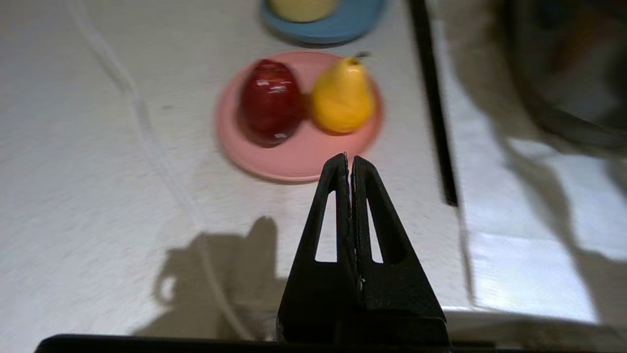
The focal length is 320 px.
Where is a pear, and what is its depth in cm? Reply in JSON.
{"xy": [343, 97], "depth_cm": 32.1}
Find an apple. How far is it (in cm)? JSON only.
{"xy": [271, 98], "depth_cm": 30.6}
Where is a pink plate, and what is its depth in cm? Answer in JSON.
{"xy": [290, 162], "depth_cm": 34.1}
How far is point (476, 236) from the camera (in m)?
0.296
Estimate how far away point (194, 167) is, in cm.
34.3
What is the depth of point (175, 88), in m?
0.402
